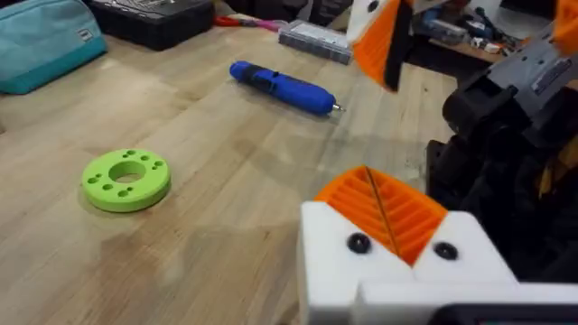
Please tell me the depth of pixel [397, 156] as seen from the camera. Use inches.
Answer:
Roughly 20.4 in.
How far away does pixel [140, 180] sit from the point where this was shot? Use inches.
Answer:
Roughly 14.0 in.
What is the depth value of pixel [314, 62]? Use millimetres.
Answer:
Roughly 770 mm.
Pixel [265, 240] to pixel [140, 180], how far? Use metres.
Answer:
Roughly 0.150 m.
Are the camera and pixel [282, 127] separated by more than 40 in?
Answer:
No.
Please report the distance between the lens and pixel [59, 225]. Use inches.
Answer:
Roughly 12.5 in.
